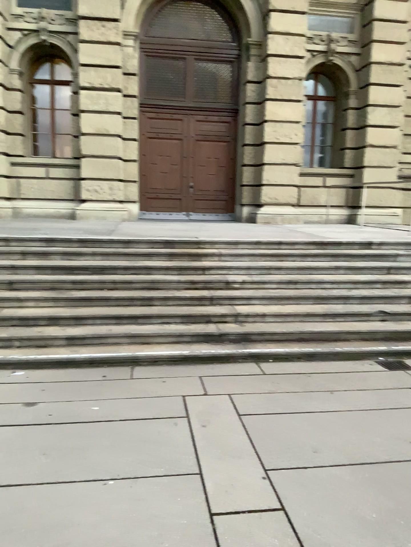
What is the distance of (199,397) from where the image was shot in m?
3.81

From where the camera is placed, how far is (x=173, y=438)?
10.2 feet

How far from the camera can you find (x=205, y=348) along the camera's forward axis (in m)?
4.91

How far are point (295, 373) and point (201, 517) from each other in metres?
2.25

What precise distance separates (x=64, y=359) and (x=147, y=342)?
2.89 feet

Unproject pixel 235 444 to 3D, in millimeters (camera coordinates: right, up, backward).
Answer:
(207, -1190, -3049)

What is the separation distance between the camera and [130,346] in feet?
16.0

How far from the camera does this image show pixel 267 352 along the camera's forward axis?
490cm

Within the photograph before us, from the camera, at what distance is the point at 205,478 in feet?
8.71

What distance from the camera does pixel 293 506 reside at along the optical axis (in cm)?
243

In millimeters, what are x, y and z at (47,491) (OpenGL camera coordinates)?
(-869, -1237, -2506)

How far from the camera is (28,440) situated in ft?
10.0

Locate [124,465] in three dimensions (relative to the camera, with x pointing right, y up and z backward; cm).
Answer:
(-49, -121, -277)

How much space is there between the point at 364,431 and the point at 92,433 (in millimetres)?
1932

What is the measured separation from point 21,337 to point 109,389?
142 centimetres

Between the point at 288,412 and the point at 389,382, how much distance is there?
4.01ft

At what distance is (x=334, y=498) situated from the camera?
251 cm
